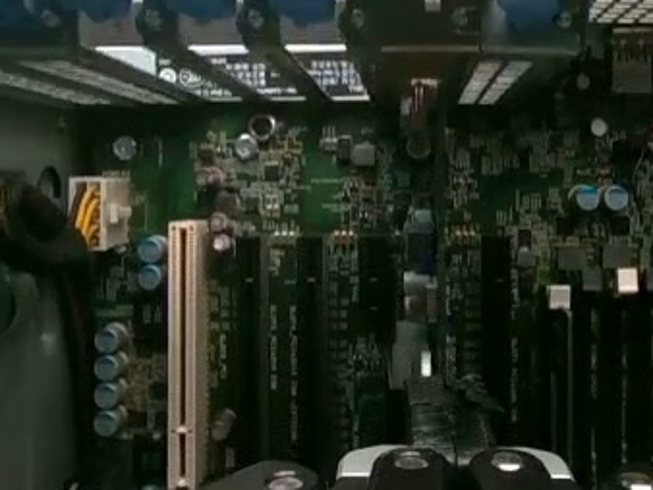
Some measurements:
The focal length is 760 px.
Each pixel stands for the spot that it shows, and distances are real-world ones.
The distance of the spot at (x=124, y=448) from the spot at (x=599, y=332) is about 0.163 metres.
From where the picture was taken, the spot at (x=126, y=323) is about 0.270 metres away.
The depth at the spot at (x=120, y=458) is 0.266 metres.
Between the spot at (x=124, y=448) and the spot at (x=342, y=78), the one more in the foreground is the spot at (x=342, y=78).
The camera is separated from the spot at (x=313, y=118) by 0.259 metres.
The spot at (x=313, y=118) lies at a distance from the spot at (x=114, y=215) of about 0.071 metres.
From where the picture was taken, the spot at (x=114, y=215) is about 0.250 metres away.
